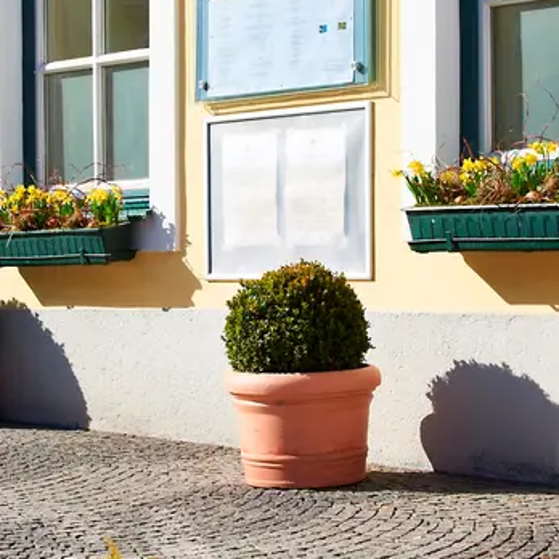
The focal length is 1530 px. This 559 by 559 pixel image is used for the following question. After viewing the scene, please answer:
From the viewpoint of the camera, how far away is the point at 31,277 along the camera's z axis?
7.06 meters

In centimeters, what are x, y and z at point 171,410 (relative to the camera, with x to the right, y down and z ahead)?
(-46, 55, 646)

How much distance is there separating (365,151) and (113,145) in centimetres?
163

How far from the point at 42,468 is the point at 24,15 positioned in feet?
8.38

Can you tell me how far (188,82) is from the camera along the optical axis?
253 inches

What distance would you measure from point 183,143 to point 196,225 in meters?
0.36

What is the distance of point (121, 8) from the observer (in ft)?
22.9

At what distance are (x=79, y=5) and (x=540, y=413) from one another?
316 centimetres

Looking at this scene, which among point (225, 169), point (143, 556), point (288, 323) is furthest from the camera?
point (225, 169)

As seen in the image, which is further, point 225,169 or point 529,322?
point 225,169

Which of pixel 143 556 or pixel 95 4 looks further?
pixel 95 4

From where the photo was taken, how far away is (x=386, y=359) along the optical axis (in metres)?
5.73

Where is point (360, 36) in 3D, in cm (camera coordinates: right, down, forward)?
(31, -92, 578)

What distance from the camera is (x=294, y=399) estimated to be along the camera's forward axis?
511 cm

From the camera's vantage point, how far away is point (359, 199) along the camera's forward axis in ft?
19.1

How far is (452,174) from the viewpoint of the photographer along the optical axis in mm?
5402

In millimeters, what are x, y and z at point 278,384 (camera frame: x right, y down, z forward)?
(-4, 348, 5100)

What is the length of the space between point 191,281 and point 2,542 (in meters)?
2.16

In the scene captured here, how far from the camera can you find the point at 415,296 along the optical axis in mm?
5669

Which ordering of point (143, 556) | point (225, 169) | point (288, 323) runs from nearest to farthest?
point (143, 556)
point (288, 323)
point (225, 169)

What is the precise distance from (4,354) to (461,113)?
2682 mm

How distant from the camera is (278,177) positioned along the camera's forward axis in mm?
6094

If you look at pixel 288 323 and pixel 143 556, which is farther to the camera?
pixel 288 323
